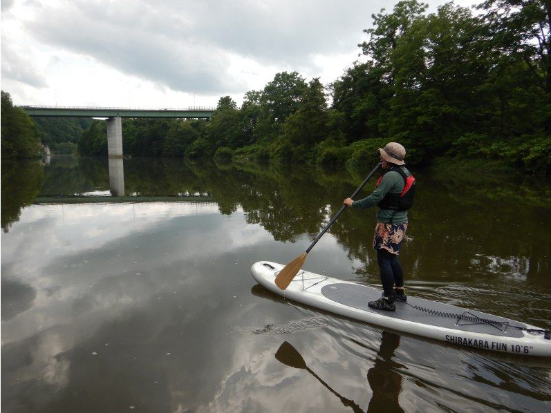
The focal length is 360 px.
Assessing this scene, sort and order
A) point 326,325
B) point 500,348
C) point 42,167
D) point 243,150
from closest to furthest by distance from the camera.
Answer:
1. point 500,348
2. point 326,325
3. point 42,167
4. point 243,150

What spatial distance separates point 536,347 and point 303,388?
2255 mm

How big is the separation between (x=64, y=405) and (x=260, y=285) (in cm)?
292

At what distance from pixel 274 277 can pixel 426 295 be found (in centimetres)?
209

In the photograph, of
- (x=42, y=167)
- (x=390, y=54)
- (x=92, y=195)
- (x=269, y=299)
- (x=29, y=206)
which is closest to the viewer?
(x=269, y=299)

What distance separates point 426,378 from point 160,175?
1029 inches

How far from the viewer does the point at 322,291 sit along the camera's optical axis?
478 cm

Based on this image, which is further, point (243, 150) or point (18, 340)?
point (243, 150)

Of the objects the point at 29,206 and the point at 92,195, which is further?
the point at 92,195

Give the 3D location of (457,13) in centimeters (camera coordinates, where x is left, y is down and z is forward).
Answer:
(-1307, -1390, 2590)

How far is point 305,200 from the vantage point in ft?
43.2

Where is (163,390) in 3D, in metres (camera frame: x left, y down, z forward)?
(0.95, 1.56, 3.05)

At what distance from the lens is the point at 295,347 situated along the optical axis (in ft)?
12.2

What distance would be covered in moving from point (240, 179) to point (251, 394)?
19.8m

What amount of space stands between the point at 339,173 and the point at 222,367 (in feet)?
76.2

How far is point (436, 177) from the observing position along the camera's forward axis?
68.7 feet

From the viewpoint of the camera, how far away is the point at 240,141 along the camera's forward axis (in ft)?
226

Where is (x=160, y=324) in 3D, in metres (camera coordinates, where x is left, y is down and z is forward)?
(1.34, 1.36, 4.17)

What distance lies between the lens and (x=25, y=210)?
1109cm

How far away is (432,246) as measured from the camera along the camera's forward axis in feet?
23.5

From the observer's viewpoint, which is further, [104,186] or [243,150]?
[243,150]

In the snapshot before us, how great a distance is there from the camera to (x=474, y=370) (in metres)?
3.31

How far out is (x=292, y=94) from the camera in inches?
2326
